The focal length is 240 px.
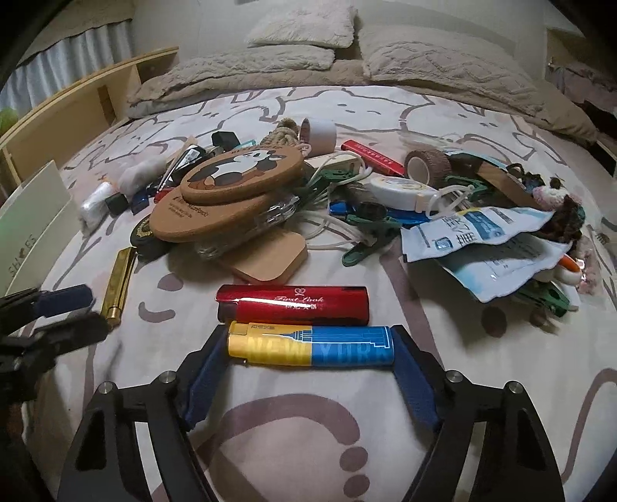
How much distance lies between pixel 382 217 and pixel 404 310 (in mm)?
56

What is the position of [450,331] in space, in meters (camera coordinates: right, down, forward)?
(0.075, 0.035, 0.108)

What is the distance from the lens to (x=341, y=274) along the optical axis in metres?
0.141

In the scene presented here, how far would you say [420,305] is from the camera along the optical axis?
12.1 centimetres

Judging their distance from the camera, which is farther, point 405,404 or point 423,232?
point 423,232

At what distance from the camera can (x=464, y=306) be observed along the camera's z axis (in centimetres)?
11.7

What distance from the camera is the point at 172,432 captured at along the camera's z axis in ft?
0.152

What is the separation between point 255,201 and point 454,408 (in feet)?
0.451

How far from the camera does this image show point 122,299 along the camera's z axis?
13.5 centimetres

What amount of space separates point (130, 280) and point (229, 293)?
103mm

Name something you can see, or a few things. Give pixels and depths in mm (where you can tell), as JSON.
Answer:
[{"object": "white box", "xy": [31, 224]}, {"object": "red lighter", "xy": [293, 305], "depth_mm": 118}]

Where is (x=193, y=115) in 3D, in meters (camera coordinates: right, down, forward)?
(-0.313, -0.401, 0.487)

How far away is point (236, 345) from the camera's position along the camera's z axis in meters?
0.104

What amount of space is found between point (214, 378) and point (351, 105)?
47.8 cm

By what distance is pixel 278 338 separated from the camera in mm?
105

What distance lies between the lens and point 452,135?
0.289 metres

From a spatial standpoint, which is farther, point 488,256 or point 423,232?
point 423,232

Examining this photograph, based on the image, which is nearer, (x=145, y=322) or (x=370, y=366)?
(x=370, y=366)
